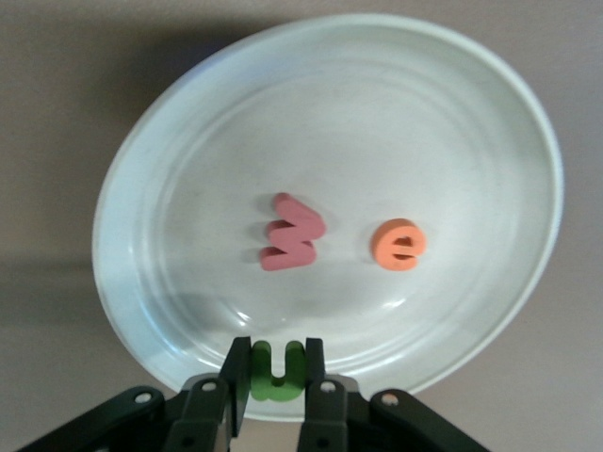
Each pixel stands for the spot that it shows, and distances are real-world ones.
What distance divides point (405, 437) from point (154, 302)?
0.120 m

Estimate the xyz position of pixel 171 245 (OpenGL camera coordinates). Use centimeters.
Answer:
(-5.8, -0.8, -16.0)

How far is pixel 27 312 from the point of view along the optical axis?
0.574ft

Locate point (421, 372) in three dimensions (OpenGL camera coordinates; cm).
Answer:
(6.7, -8.3, -20.8)

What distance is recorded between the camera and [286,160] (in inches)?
6.01

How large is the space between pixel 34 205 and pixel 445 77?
0.173 metres

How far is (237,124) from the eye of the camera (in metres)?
0.141

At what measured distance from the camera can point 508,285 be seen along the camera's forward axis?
0.187 m

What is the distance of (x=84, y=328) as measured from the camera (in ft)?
0.604

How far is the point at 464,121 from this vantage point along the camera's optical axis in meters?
0.150

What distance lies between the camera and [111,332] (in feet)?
0.618

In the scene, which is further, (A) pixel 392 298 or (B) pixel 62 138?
(A) pixel 392 298

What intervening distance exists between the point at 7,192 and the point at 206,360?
0.116 metres

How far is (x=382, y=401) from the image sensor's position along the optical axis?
108 mm

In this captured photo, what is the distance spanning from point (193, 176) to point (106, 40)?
2.18 inches

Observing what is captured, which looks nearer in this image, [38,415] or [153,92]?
[153,92]

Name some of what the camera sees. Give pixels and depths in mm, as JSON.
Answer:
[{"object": "beige plate", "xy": [189, 141], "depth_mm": 137}]

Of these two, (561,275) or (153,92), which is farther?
(561,275)
